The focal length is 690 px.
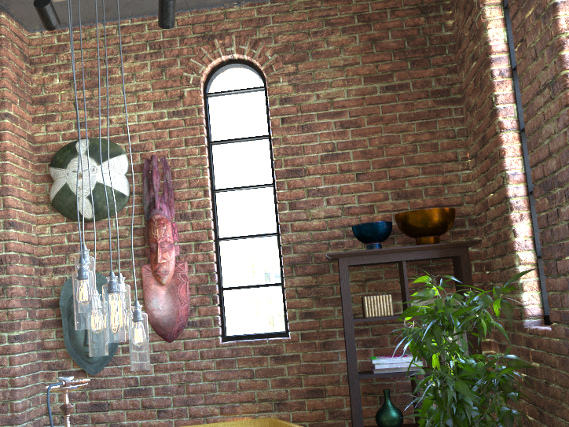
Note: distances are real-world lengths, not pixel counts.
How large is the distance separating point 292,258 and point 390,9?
1.64m

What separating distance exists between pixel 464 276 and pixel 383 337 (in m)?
0.63

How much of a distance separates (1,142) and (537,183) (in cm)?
292

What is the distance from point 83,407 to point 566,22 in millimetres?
3283

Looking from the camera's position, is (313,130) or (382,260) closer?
(382,260)

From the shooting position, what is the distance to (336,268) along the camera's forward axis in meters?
4.15

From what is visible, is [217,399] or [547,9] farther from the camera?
[217,399]

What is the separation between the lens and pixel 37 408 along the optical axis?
13.2 ft

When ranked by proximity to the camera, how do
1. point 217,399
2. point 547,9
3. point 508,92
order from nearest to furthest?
point 547,9 → point 508,92 → point 217,399

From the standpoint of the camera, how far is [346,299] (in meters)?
3.79

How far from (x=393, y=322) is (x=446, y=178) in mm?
906

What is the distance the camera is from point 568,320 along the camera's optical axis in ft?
9.08

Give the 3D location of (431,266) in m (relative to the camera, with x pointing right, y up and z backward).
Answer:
(0.85, -0.31, -4.12)

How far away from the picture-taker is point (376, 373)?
3.79m

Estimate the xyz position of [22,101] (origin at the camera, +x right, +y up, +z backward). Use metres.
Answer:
(-1.65, 0.70, -4.24)

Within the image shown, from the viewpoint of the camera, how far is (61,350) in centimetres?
419

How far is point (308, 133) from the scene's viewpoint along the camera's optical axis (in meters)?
4.27

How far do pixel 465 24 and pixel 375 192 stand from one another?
106 cm

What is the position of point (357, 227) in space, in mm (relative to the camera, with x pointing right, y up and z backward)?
(397, -78, -3827)

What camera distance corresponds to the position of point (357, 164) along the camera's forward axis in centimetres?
422

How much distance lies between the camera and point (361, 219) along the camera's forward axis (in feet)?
13.7

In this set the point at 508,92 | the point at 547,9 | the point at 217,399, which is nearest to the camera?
the point at 547,9

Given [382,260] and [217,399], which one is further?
[217,399]
